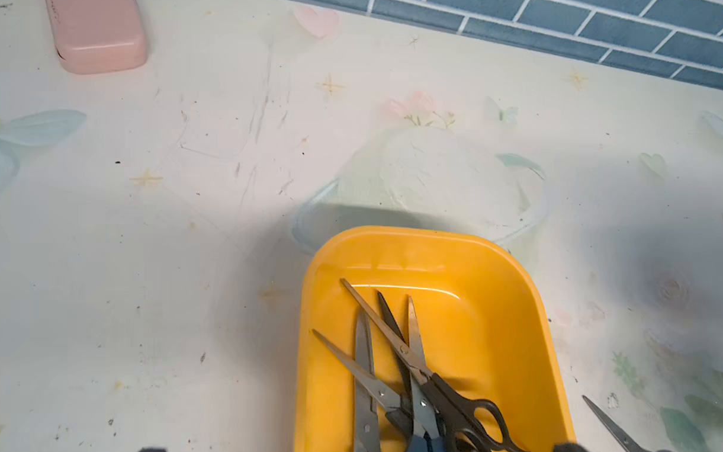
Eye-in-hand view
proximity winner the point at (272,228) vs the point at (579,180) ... The point at (272,228)
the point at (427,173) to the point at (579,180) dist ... 0.175 metres
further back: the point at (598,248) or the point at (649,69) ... The point at (649,69)
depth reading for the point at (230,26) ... 0.412 metres
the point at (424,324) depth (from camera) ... 0.312 metres
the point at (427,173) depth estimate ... 0.384 metres
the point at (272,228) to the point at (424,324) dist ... 0.140 metres
